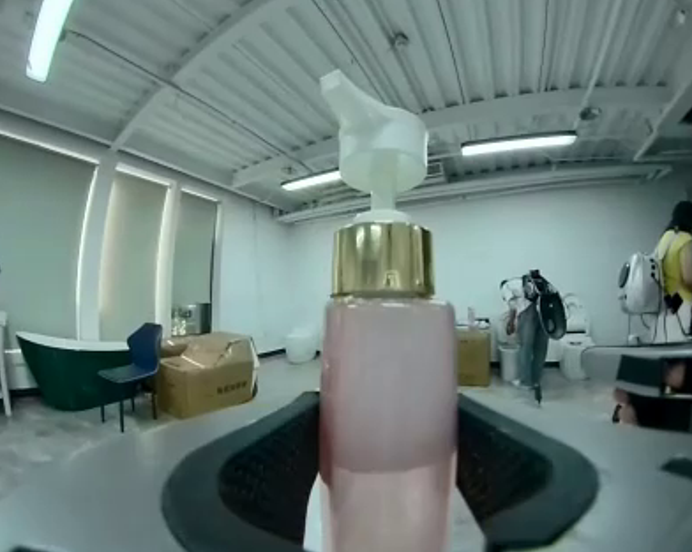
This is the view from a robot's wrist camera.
closest between pixel column 248, row 362 and pixel column 571, row 62 = pixel column 571, row 62
camera-to-pixel column 200, row 374 distance (feet) = 7.1
depth at pixel column 576, row 69 (feet) = 4.6
pixel column 248, row 362–pixel column 442, row 154 distance (feet) = 10.5
pixel column 442, row 154 camera distance (feet) = 9.5
depth to pixel column 445, row 260 (feet) = 12.5
camera range to pixel column 309, row 381 (feet) = 11.4
